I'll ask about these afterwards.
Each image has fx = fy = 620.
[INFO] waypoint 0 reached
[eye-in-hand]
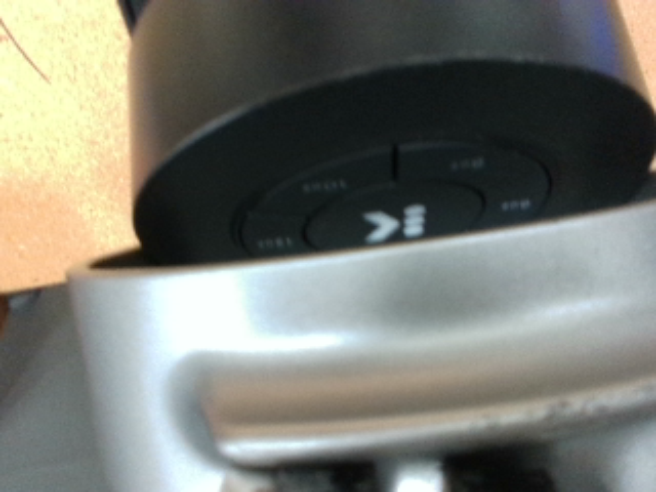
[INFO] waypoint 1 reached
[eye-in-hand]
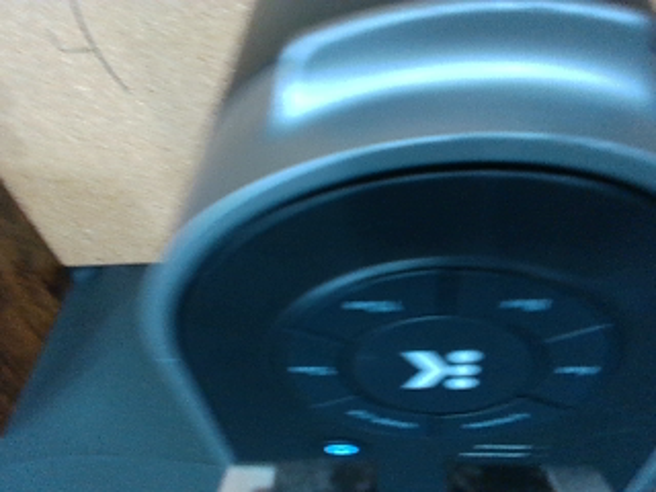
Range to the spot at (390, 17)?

9.0 cm

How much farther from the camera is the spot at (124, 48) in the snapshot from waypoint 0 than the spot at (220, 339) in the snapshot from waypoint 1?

32.6 cm

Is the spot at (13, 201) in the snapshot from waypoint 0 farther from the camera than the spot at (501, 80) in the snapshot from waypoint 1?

yes

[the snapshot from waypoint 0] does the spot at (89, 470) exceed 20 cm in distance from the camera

yes

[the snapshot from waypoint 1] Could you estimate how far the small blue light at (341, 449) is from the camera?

16.1 cm

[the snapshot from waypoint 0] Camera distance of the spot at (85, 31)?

44.0 cm

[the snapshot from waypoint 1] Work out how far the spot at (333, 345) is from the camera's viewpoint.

12.3 cm

